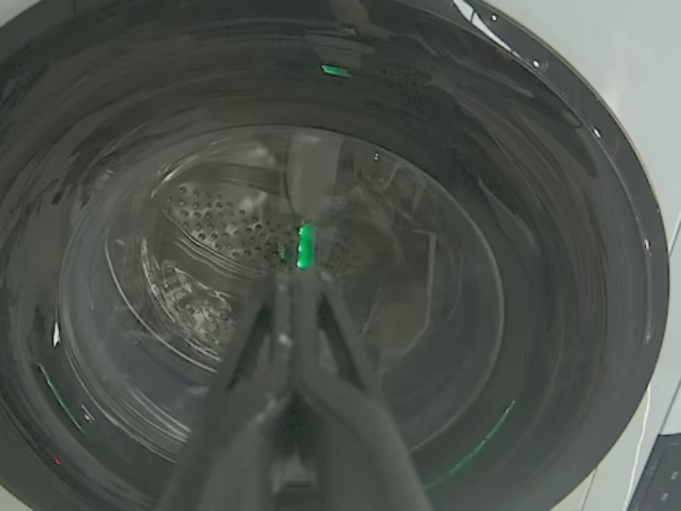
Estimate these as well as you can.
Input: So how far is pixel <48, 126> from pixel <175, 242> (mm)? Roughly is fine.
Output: 132 mm.
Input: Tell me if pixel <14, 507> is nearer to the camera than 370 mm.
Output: No.
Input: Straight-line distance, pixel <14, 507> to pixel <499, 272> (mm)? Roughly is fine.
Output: 476 mm.
